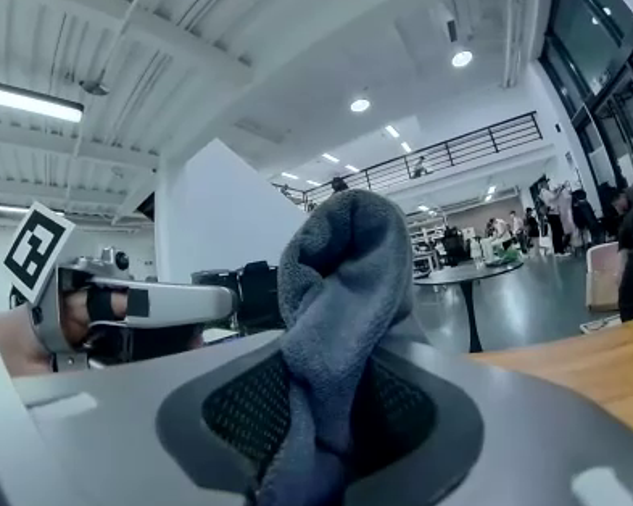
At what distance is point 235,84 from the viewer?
170.6 cm

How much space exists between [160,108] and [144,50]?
2.528 ft

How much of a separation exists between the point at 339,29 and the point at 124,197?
181.58 inches

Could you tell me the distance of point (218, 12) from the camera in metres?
1.089

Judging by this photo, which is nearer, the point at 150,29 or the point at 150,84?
the point at 150,29

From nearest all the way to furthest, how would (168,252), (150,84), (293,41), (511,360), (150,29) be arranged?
(511,360) → (150,29) → (293,41) → (150,84) → (168,252)

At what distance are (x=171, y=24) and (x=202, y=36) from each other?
243 mm

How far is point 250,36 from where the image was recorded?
1359mm

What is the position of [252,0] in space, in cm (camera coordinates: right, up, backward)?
(-45.9, 160.3, -105.1)

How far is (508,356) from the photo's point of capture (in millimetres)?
841

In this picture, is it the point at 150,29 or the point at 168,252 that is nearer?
the point at 150,29

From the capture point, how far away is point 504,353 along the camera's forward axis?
2.864 ft

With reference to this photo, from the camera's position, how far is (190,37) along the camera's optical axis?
3.994ft

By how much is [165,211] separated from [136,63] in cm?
161.7

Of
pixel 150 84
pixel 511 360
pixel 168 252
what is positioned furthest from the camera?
pixel 168 252

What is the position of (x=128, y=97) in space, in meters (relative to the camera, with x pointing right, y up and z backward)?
(-1.800, 1.356, -1.667)

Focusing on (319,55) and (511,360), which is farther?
(319,55)

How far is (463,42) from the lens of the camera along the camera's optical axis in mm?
3728

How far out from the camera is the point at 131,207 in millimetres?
3896

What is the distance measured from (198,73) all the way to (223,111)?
406 mm

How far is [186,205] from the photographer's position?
2.739 metres

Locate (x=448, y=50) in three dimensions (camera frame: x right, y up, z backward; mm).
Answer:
(3247, 4856, -4190)

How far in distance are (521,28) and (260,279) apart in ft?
22.764
